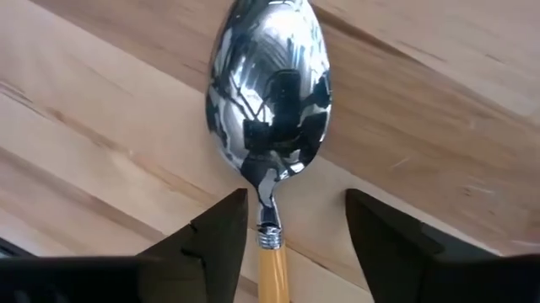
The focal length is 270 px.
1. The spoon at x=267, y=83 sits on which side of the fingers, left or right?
left
